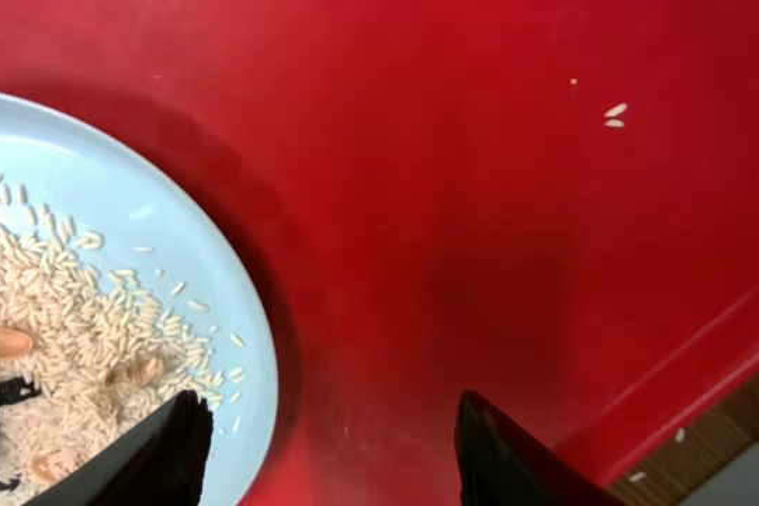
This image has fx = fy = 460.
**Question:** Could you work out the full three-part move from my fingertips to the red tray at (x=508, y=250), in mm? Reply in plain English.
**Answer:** In the tool frame, the red tray at (x=508, y=250) is offset from the fingertips by 65 millimetres right, 0 millimetres up and 79 millimetres forward.

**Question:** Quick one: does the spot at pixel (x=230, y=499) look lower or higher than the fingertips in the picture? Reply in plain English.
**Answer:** The spot at pixel (x=230, y=499) is lower in the picture.

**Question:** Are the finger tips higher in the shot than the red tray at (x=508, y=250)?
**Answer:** No.

